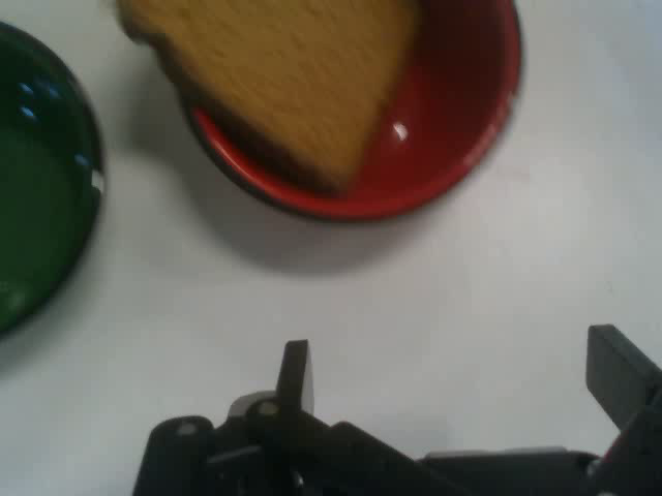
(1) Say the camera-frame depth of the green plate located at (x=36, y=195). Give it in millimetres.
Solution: Approx. 330 millimetres
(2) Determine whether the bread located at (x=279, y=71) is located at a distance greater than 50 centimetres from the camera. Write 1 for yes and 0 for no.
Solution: 0
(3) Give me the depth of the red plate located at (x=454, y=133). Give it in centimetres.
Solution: Approx. 31.1 centimetres
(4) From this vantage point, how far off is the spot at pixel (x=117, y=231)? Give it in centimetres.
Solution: Approx. 33.3 centimetres
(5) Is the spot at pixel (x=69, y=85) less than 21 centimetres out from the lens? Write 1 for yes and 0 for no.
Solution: 0
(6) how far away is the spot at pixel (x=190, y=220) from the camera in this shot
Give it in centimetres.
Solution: Approx. 33.3 centimetres
